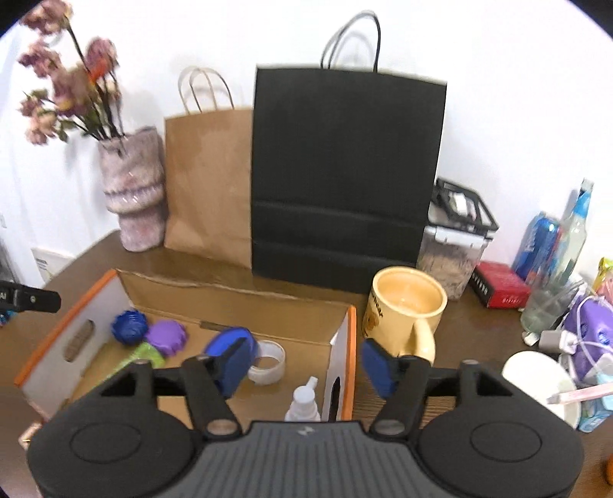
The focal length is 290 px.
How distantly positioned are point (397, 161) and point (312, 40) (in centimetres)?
25.3

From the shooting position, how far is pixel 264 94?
0.320 m

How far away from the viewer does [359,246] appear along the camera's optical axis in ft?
1.321

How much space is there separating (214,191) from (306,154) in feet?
0.598

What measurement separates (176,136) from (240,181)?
168 millimetres

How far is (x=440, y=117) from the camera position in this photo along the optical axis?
28.1cm

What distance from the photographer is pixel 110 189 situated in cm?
42.1

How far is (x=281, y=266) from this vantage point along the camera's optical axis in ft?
1.478

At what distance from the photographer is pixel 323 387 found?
29.7 centimetres

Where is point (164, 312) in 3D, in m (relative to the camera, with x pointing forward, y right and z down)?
(0.367, -0.203, 0.052)

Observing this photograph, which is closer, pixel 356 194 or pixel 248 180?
pixel 356 194

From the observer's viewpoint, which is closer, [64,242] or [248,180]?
[248,180]

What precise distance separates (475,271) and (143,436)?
1.747 ft

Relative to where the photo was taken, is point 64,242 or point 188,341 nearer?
point 188,341

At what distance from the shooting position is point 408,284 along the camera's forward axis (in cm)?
36.1

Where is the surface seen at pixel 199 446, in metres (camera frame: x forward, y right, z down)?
(0.049, -0.023, 0.036)

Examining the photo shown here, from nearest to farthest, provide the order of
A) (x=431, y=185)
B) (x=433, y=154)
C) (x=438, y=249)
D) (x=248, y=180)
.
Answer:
1. (x=433, y=154)
2. (x=431, y=185)
3. (x=438, y=249)
4. (x=248, y=180)

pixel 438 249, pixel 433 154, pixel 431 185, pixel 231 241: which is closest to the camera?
pixel 433 154

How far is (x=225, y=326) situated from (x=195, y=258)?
202 millimetres

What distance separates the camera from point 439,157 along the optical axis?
0.407 m

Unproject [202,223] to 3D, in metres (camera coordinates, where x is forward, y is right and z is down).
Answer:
(0.481, -0.187, -0.094)

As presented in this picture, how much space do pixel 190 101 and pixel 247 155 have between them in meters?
0.188

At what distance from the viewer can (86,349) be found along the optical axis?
10.82 inches
